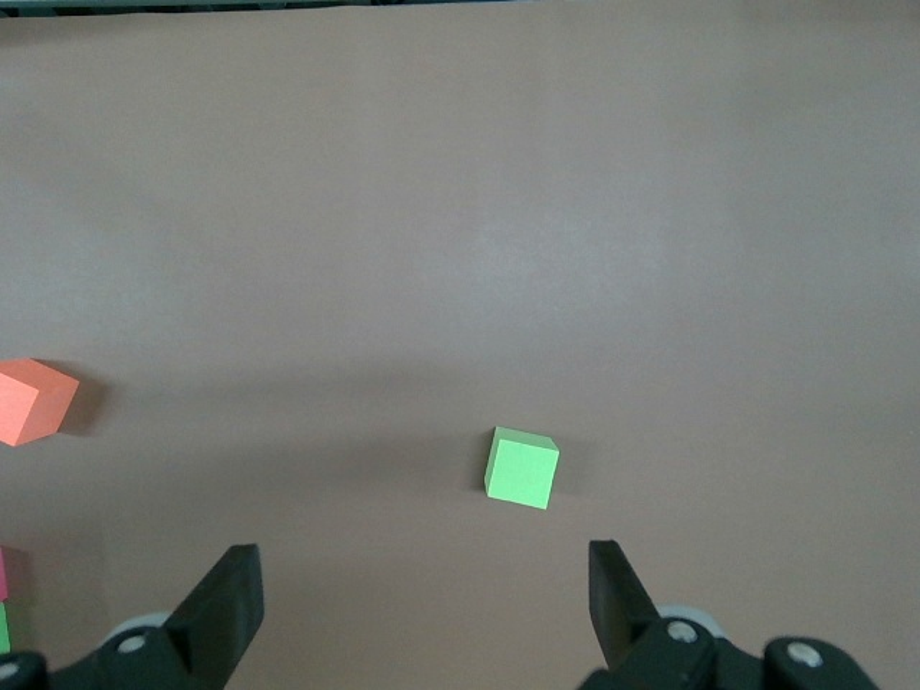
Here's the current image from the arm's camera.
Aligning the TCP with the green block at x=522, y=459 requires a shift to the right.
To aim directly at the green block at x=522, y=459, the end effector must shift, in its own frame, down.
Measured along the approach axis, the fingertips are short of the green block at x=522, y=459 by 37 centimetres.
